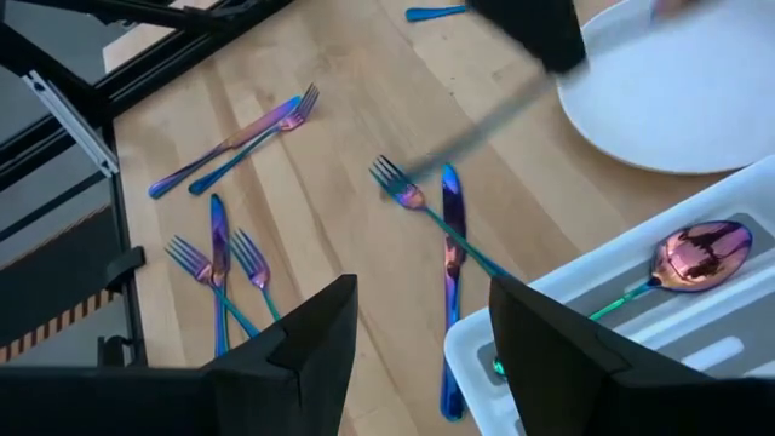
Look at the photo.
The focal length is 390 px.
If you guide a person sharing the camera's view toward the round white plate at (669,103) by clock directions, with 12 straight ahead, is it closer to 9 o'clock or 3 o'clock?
3 o'clock

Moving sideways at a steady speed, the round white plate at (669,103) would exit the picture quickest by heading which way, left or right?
right

